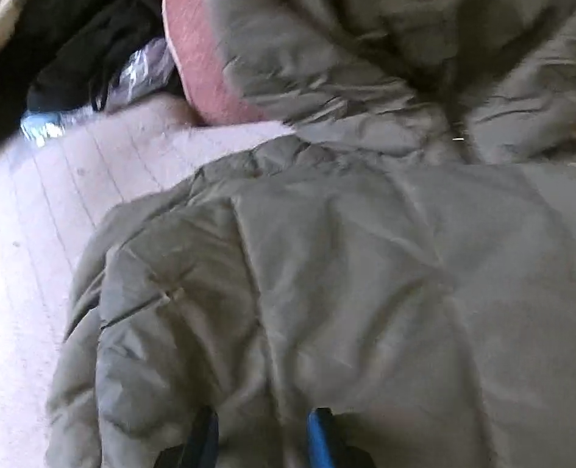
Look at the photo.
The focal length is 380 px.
**Question:** Guess how far point <416, 33> is from the lens. Use inches.
**Answer:** 9.5

**Question:** Identify whichever of point <14, 152> and point <127, 361> lies farther from the camera.
**Answer:** point <14, 152>

**Question:** depth from camera for point <231, 123>
Use inches.
**Answer:** 15.6

**Question:** How far is point <40, 186> beyond point <362, 371> as seen from the camera (inches)?
**Answer:** 9.1

**Question:** At what distance from the camera does point <392, 64> appear (inches)?
**Answer:** 10.2

